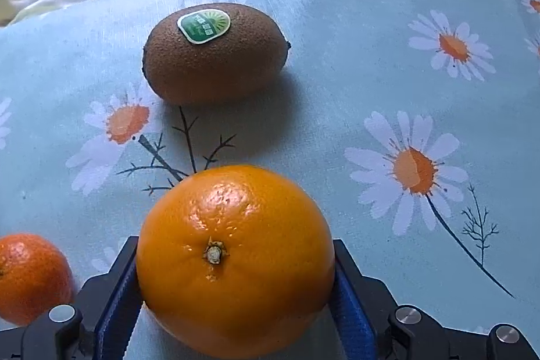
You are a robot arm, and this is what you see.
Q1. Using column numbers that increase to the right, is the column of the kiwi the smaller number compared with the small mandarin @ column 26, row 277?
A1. no

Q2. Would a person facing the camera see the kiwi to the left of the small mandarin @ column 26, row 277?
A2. yes

